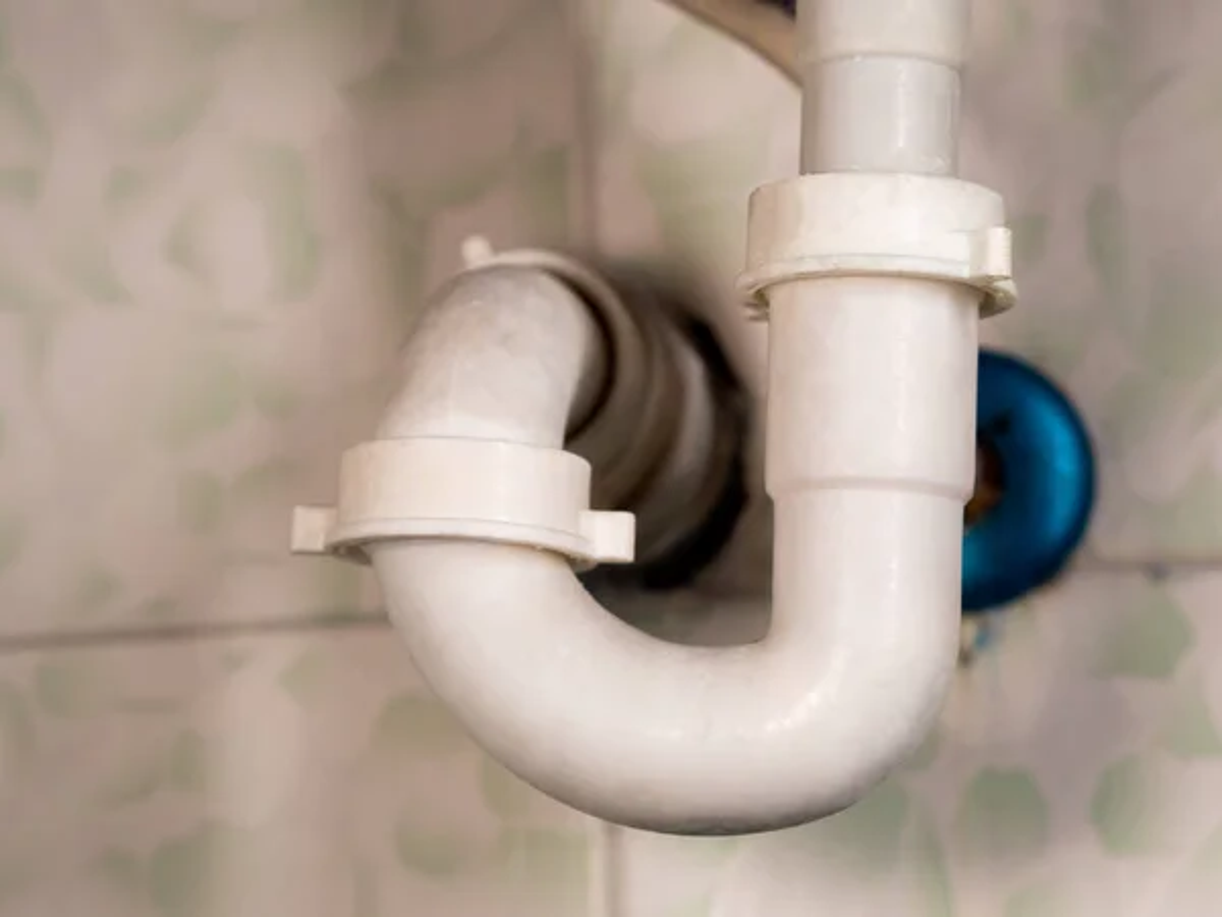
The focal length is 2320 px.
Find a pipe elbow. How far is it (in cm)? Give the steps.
Location: (691, 695)
Opposite edges: (430, 683), (952, 655)
Size in the image = √((952 − 430)² + (683 − 655)²) = 523 px
Real size ≈ 10.4 cm
Depth = focal length × real size ÷ size in the image = 2320 × 10.4 ÷ 523 = 46.1 cm
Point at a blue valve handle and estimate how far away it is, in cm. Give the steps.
Location: (1027, 483)
Opposite edges: (1017, 598), (1035, 369)
Size in the image = √((1035 − 1017)² + (598 − 369)²) = 230 px
Real size ≈ 5.2 cm
Depth = focal length × real size ÷ size in the image = 2320 × 5.2 ÷ 230 = 52.5 cm
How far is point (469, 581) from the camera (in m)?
0.466
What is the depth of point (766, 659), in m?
0.466
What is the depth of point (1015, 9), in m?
0.549
